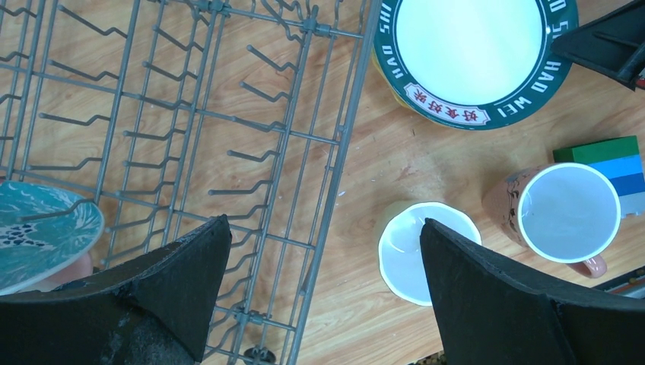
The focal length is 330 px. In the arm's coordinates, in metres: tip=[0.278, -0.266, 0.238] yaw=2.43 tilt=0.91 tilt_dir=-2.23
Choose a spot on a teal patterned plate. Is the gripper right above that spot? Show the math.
Teal patterned plate: at (42, 228)
Going straight down, the gripper lands at: (338, 204)
Offset right in the image: about -0.279 m
Offset up in the image: about -0.025 m
Image right, in the arm's axes = (cos(yaw), sin(yaw)) = (cos(2.43), sin(2.43)) = (-0.757, 0.653)
Image up, in the arm's axes = (-sin(yaw), cos(yaw)) = (-0.653, -0.757)
Move = offset right * image right + offset up * image up = -0.279 * (-0.757, 0.653) + (-0.025) * (-0.653, -0.757) = (0.228, -0.163) m
Target = tip + move = (0.278, -0.266) + (0.228, -0.163) = (0.506, -0.429) m
Length of the move = sqrt(0.228^2 + (-0.163)^2) = 0.280 m
Lined up (within 0.02 m)? 0.280 >= 0.02, so no
